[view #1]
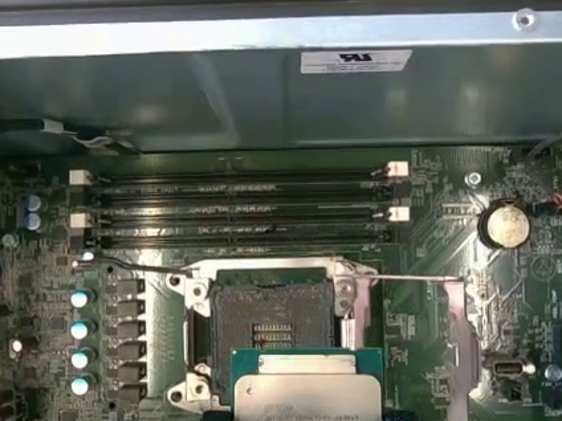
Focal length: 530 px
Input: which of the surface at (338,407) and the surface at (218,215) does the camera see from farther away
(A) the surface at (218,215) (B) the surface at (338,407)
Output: (A) the surface at (218,215)
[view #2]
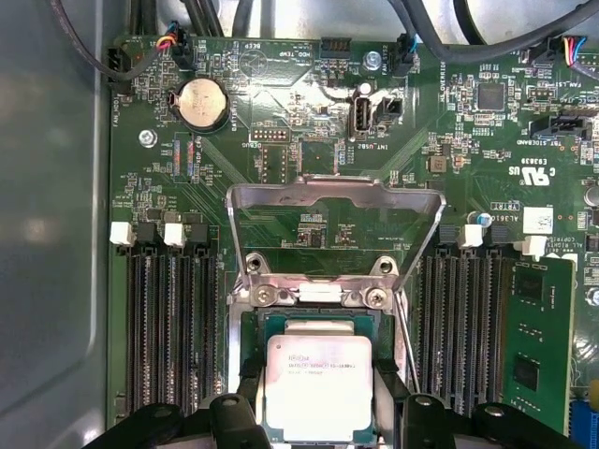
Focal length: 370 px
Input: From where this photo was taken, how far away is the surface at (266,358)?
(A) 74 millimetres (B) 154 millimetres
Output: (B) 154 millimetres
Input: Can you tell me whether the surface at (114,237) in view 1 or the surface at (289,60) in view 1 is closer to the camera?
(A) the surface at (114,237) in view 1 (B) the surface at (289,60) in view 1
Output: (B) the surface at (289,60) in view 1
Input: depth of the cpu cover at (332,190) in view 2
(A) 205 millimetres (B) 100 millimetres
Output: (B) 100 millimetres
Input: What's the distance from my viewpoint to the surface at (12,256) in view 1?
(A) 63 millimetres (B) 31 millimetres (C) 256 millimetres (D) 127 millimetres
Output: (C) 256 millimetres
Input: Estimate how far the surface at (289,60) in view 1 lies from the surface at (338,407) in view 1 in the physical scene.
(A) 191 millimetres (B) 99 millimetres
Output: (B) 99 millimetres
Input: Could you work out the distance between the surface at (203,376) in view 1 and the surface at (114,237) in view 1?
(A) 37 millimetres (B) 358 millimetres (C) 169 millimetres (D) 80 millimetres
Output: (D) 80 millimetres
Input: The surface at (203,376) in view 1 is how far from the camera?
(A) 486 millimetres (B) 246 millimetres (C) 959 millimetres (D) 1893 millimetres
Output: (B) 246 millimetres
